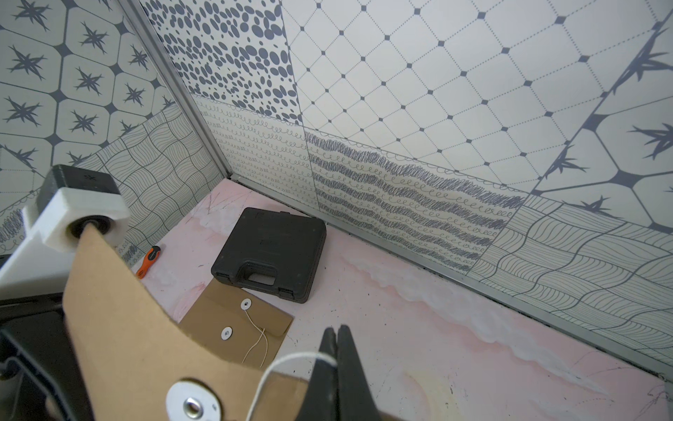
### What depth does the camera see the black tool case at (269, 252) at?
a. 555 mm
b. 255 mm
a

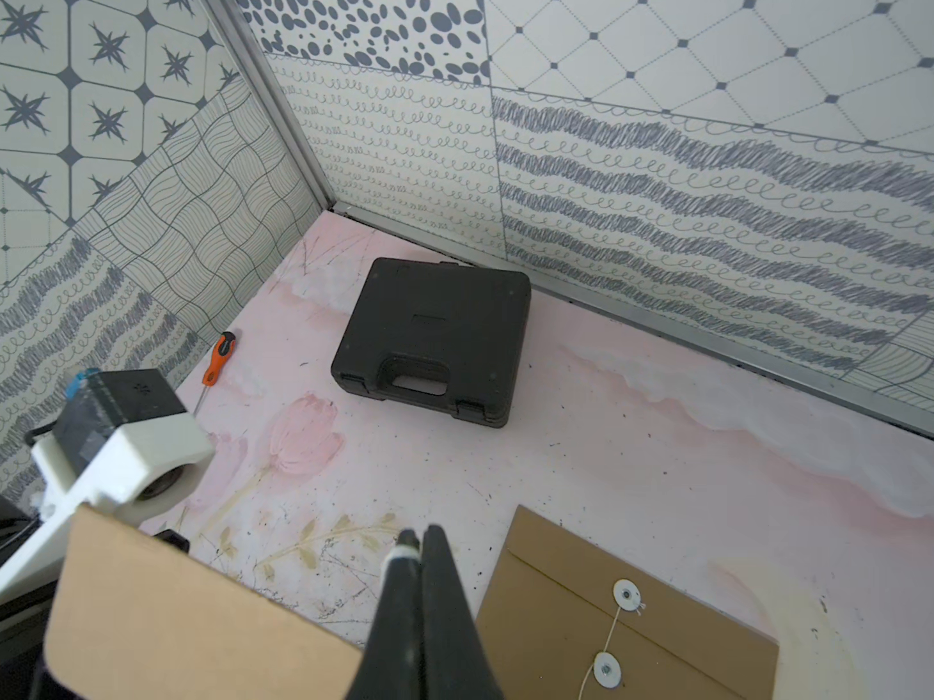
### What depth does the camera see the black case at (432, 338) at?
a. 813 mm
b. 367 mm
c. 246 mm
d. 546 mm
d

